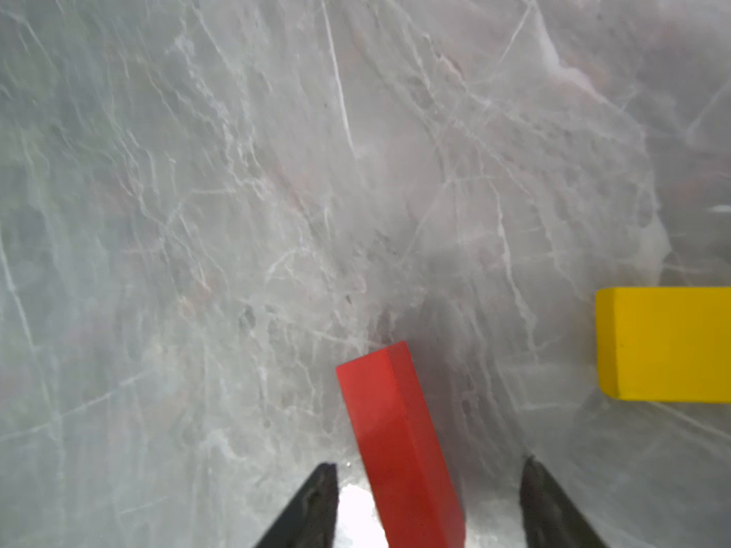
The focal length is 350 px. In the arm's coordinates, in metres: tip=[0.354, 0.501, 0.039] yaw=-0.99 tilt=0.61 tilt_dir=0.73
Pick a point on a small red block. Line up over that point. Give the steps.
Small red block: at (403, 465)
Spot straight below the gripper: (417, 484)
Offset right in the picture ≈ -0.002 m
Offset up in the picture ≈ 0.007 m
Picture right, in the arm's axes = (cos(yaw), sin(yaw)) = (cos(-0.99), sin(-0.99)) = (0.549, -0.836)
Picture up, in the arm's axes = (-sin(yaw), cos(yaw)) = (0.836, 0.549)
Move = offset right * picture right + offset up * picture up = -0.002 * (0.549, -0.836) + 0.007 * (0.836, 0.549) = (0.005, 0.006) m
New position = tip + move = (0.354, 0.501) + (0.005, 0.006) = (0.359, 0.507) m
Distance to move = sqrt(0.005^2 + 0.006^2) = 0.008 m
Lined up to begin with (within 0.02 m)? 0.008 < 0.02, so yes
